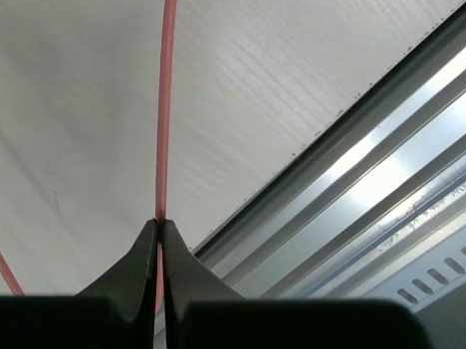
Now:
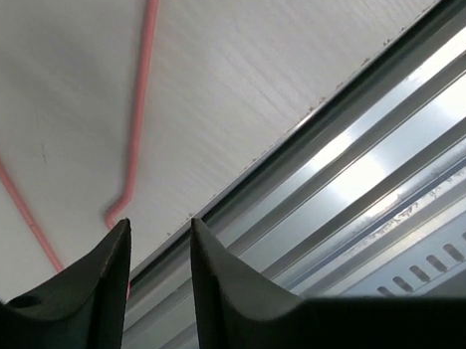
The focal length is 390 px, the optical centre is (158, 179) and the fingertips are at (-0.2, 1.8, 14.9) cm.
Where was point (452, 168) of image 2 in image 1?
[459, 179]
